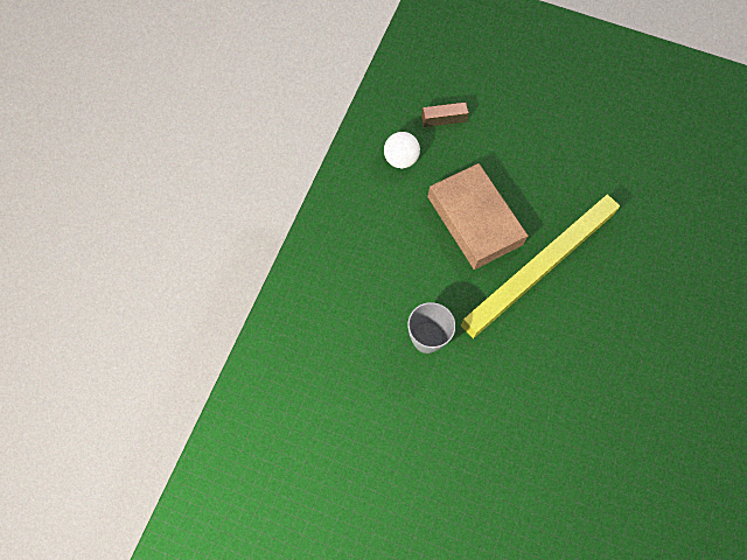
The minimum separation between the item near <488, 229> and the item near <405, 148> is 39 mm.
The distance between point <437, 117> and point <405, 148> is 74 mm.
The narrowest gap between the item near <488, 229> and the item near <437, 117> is 75 mm.
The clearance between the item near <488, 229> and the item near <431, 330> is 78 mm.
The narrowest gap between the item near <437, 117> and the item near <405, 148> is 33 mm.
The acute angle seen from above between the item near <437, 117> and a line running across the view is 9°.
